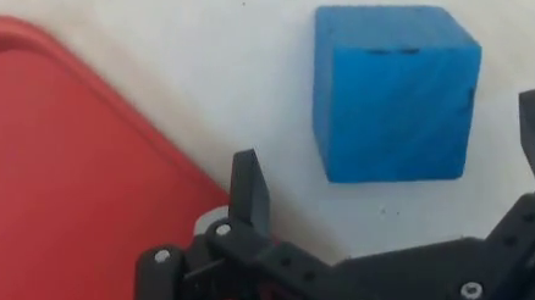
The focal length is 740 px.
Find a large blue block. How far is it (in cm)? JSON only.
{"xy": [397, 68], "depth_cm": 24.0}
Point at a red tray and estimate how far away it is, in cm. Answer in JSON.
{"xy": [33, 184], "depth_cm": 30.8}
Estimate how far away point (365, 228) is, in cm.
33.3
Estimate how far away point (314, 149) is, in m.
0.31
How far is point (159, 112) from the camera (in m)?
0.30
